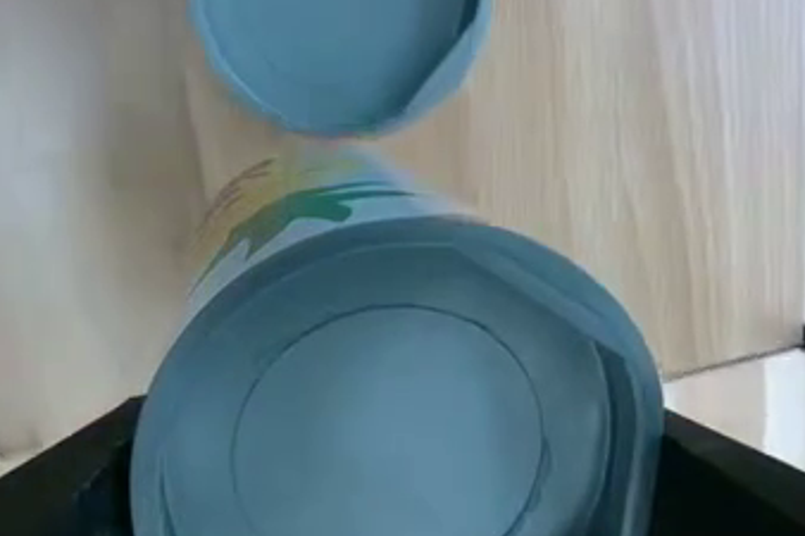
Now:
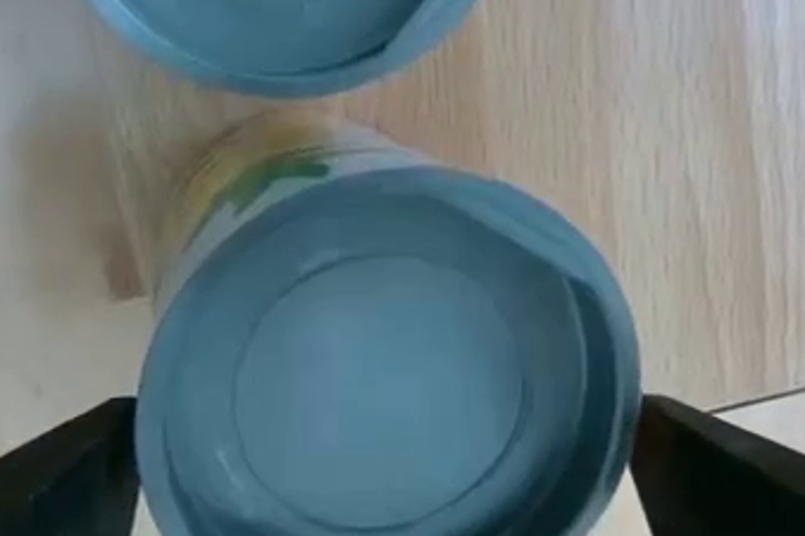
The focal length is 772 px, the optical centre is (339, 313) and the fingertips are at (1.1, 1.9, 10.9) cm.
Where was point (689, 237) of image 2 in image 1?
[628, 234]
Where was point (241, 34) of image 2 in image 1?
[304, 98]
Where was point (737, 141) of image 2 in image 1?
[662, 164]
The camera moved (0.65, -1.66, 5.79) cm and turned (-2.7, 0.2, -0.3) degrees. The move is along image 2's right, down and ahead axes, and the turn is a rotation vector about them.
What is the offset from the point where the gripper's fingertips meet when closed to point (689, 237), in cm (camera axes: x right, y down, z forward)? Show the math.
Match in image 1: (628, 234)
Lens distortion: small
Without the rotation = (628, 234) rotated by (2.7, -0.2, 0.3) degrees = (627, 199)
Disparity in x = 627 − 689 = -62 px
Pixels from centre = 627 − 339 = 288 px
Depth = (focal length × move right − pixels from centre × move ahead) ÷ disparity = (772 × 0.65 − 288 × 5.79) ÷ (-62) = (501.8 − 1667.52) ÷ (-62) = -1165.72 ÷ (-62) = 18.8 cm
Right of the camera = (x − centre x) × depth ÷ focal length = (689 − 339) × 18.8 ÷ 772 = 8.5 cm
Down from the camera = (y − centre y) × depth ÷ focal length = (237 − 313) × 18.8 ÷ 772 = -1.9 cm
Offset = (right, down, depth) − fingertips = (8.5, -1.9, 18.8) − (1.1, 1.9, 10.9) = (7.4, -3.8, 7.9) cm
Would the fingertips close on that exact spot? no
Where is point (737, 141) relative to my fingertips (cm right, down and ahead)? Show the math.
Match in image 1: (662, 164)
Lens distortion: small
Without the rotation = (662, 164) rotated by (2.7, -0.2, 0.3) degrees = (663, 128)
Disparity in x = 663 − 737 = -74 px
Pixels from centre = 663 − 339 = 324 px
Depth = (focal length × move right − pixels from centre × move ahead) ÷ disparity = (772 × 0.65 − 324 × 5.79) ÷ (-74) = (501.8 − 1875.96) ÷ (-74) = -1374.16 ÷ (-74) = 18.6 cm
Right of the camera = (x − centre x) × depth ÷ focal length = (737 − 339) × 18.6 ÷ 772 = 9.6 cm
Down from the camera = (y − centre y) × depth ÷ focal length = (141 − 313) × 18.6 ÷ 772 = -4.1 cm
Offset = (right, down, depth) − fingertips = (9.6, -4.1, 18.6) − (1.1, 1.9, 10.9) = (8.5, -6.0, 7.7) cm
Would the fingertips close on that exact spot? no
